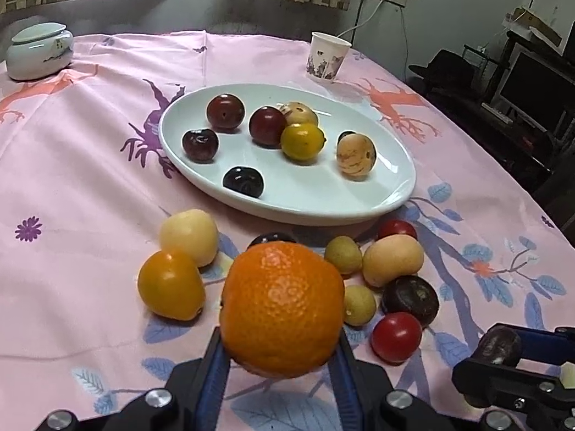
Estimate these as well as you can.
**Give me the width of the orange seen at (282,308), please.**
3.9 cm

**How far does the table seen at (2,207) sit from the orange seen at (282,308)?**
27.2 cm

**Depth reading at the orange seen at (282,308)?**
9.6 cm

